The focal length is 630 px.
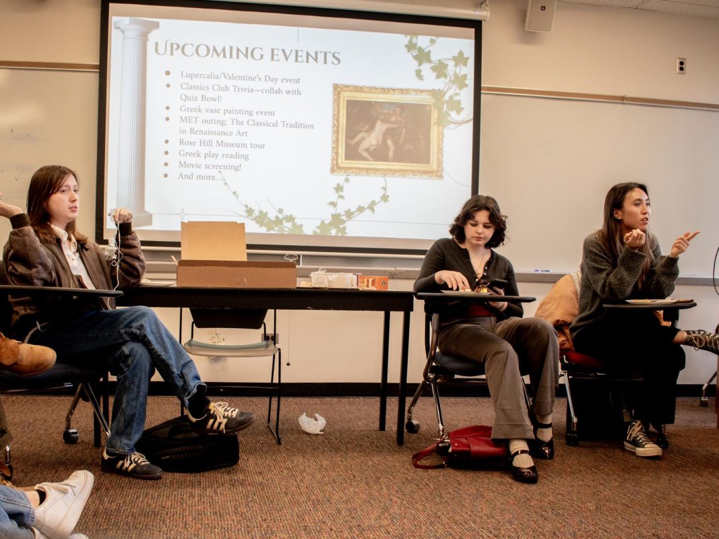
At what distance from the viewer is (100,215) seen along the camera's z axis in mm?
3934

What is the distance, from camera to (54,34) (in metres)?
3.93

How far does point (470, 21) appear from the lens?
4239mm

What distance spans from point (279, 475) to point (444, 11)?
3.16 meters

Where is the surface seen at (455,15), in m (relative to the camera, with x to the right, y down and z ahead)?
(0.63, -1.67, 4.17)

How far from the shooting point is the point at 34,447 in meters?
2.64

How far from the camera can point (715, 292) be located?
4583 mm

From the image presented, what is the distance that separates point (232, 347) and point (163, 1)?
2371 mm

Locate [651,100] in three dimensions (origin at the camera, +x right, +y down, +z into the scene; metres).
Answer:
(2.06, -1.19, 4.49)

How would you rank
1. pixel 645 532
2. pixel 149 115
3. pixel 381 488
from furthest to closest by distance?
pixel 149 115, pixel 381 488, pixel 645 532

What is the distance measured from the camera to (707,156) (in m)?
4.57

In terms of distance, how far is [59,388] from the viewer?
2.31 meters

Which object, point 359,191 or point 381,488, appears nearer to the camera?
point 381,488

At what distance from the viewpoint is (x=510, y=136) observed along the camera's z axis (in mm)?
4333

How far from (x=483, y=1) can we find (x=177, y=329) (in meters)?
2.95

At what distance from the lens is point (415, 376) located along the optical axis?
4319mm

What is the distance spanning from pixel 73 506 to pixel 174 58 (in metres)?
3.09

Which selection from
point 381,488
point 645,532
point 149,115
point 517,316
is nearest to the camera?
point 645,532

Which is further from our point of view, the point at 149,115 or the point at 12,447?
the point at 149,115

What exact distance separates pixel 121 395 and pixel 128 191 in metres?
1.98

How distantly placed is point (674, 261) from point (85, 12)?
3.69 meters

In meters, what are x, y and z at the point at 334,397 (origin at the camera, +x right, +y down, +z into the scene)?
(-0.16, 0.84, 4.17)
